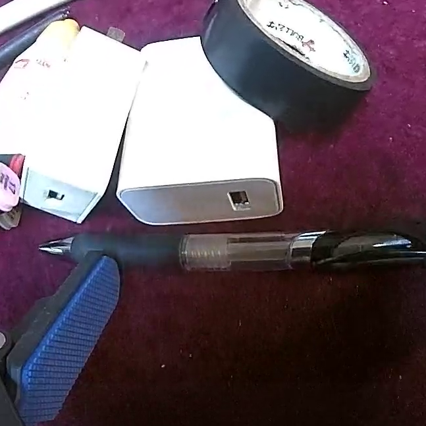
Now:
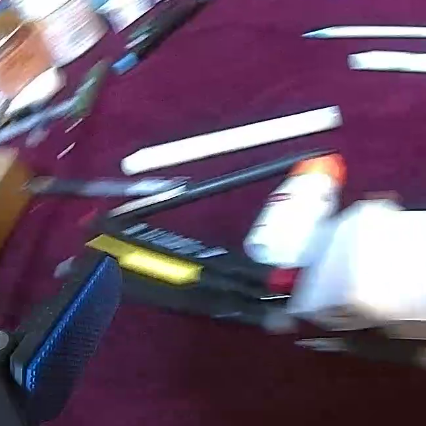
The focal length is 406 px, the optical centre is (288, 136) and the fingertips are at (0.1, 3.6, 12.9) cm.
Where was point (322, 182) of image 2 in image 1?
[62, 41]
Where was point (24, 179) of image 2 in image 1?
out of view
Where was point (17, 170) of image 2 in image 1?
out of view
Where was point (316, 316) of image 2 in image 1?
[32, 203]
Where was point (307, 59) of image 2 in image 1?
out of view
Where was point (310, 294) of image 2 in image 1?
[25, 174]
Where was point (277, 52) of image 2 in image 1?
out of view
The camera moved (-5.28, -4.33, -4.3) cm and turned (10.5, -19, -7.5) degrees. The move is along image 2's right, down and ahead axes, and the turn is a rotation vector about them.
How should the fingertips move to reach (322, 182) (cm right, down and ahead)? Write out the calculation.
Same point in image 1: (62, 41)
Lens distortion: too large to triangulate
Depth by eye ≈ 22.1 cm
Right of the camera = (x − centre x) × depth ÷ focal length = (322 − 288) × 22.1 ÷ 406 = 1.9 cm
Down from the camera = (y − centre y) × depth ÷ focal length = (182 − 136) × 22.1 ÷ 406 = 2.5 cm
From the fingertips = (right, down, depth) − fingertips = (1.9, 2.5, 22.1) − (0.1, 3.6, 12.9) = (1.8, -1.1, 9.2) cm
Between the fingers? no
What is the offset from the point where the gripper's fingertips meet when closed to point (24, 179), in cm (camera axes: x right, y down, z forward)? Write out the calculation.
Same point in image 1: out of view, so can't triangulate
Depth by eye ≈ 28.2 cm
Right of the camera ≈ -21.7 cm
Down from the camera ≈ 3.5 cm
From the fingertips = (right, down, depth) − fingertips = (-21.7, 3.5, 28.2) − (0.1, 3.6, 12.9) = (-21.8, -0.1, 15.3) cm
Between the fingers? no
